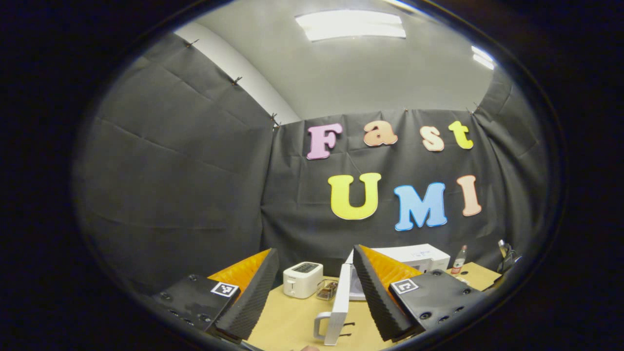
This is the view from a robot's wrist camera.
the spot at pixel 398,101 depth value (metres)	2.10
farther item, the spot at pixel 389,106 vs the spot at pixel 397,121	spot at pixel 389,106
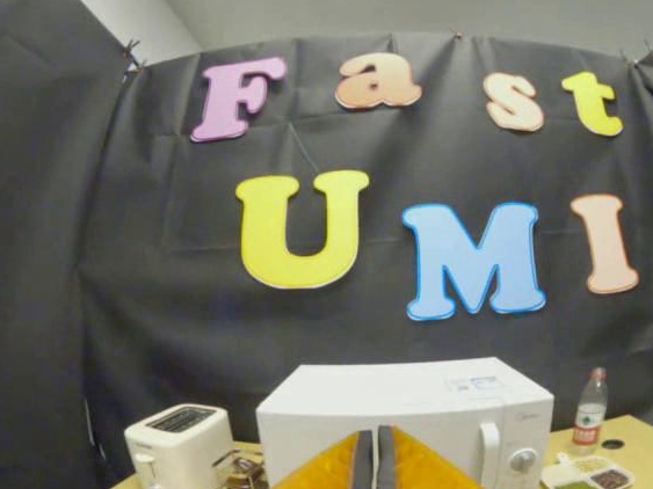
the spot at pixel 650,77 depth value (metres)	0.90
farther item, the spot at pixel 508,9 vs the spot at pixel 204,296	spot at pixel 508,9
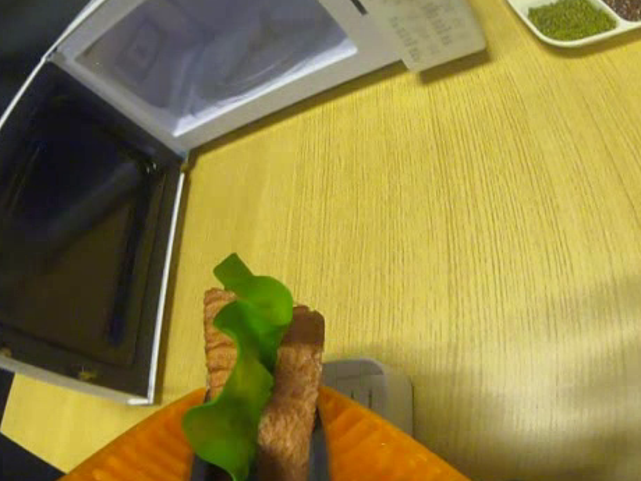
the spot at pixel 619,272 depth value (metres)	0.23
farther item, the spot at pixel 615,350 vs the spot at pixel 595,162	spot at pixel 595,162
